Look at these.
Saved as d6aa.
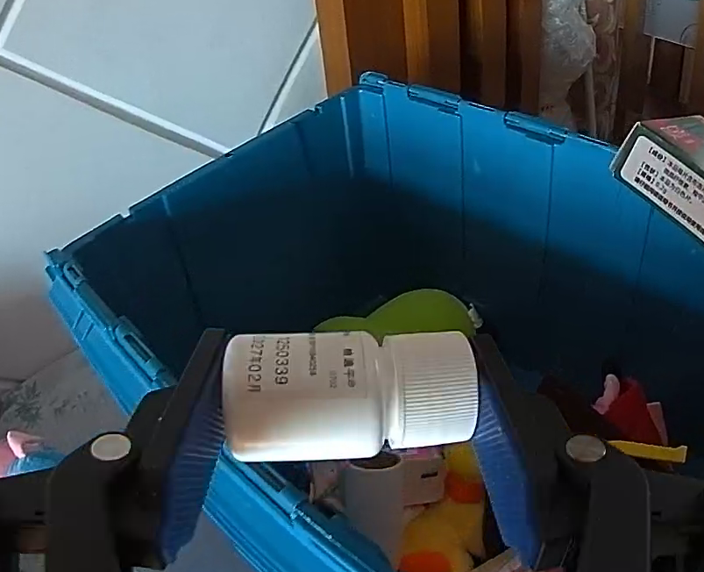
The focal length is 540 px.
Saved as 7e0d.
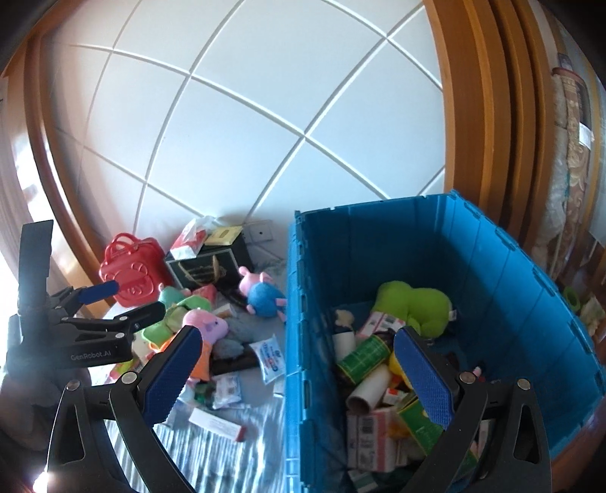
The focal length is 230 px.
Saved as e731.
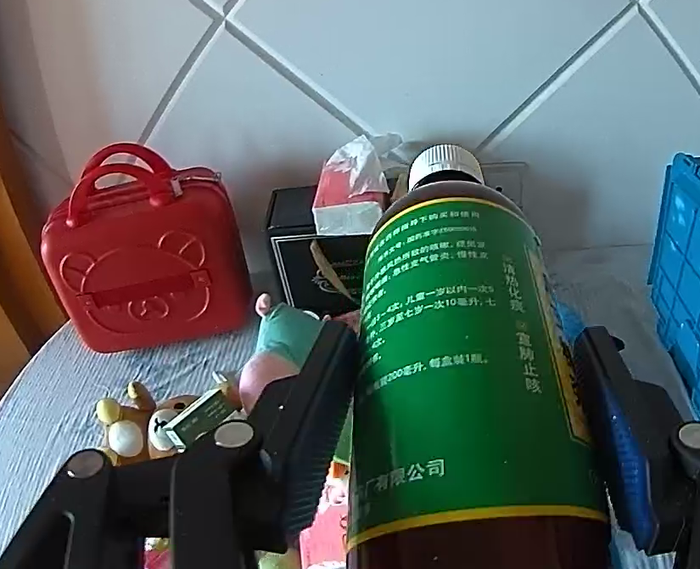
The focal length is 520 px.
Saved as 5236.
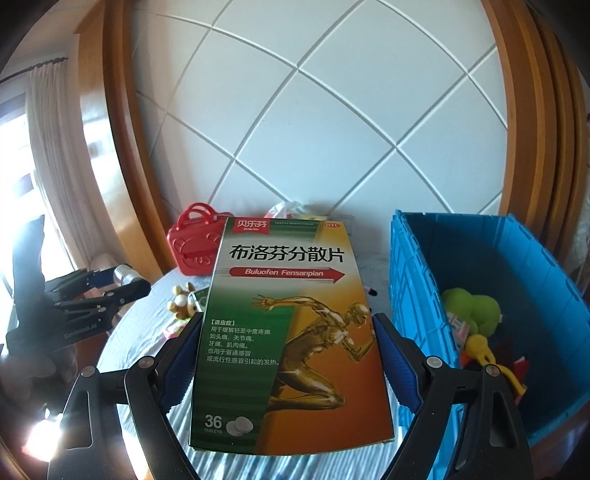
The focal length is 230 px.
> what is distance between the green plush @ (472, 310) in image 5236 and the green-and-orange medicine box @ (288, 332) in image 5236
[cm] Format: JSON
{"estimate_cm": 62.5}
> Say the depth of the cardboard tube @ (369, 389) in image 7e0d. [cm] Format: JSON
{"estimate_cm": 32.6}
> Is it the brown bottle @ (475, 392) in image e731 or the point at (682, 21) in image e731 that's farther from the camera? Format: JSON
{"estimate": "point at (682, 21) in image e731"}
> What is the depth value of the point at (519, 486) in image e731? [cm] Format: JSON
{"estimate_cm": 7.6}
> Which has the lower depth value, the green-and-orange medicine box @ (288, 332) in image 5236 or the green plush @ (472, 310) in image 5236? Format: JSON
{"estimate": "green-and-orange medicine box"}
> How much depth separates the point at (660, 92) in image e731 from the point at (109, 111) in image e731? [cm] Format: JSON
{"estimate_cm": 10.3}
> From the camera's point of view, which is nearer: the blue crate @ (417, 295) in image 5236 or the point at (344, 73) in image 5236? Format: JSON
{"estimate": "blue crate @ (417, 295) in image 5236"}
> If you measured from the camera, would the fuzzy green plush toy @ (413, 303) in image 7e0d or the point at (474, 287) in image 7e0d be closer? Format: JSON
{"estimate": "point at (474, 287) in image 7e0d"}
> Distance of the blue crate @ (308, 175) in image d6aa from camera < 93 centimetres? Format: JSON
{"estimate": true}
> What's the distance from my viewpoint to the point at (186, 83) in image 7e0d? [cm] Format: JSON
{"estimate_cm": 50.6}
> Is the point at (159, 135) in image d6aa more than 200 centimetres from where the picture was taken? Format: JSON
{"estimate": false}
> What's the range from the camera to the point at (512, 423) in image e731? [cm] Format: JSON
{"estimate_cm": 8.3}
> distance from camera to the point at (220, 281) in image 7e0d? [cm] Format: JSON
{"estimate_cm": 77.5}
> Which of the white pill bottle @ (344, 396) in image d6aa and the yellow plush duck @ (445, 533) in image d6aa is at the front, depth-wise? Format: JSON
{"estimate": "white pill bottle"}
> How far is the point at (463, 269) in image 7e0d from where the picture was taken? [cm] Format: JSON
{"estimate_cm": 45.9}
